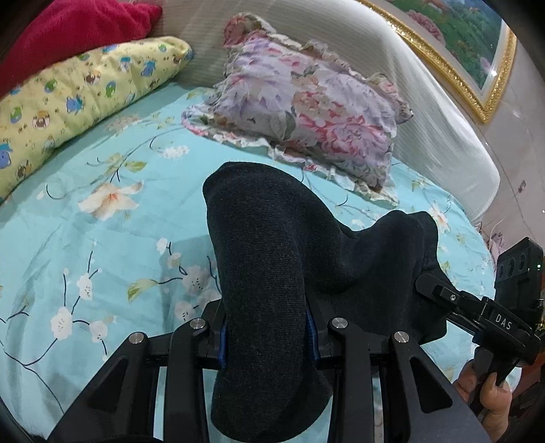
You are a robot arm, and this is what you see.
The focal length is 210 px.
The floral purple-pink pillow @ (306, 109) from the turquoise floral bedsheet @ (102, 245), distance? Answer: 34.9 centimetres
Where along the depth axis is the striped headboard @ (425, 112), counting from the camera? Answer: 37.5 centimetres
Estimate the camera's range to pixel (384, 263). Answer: 14.2 centimetres
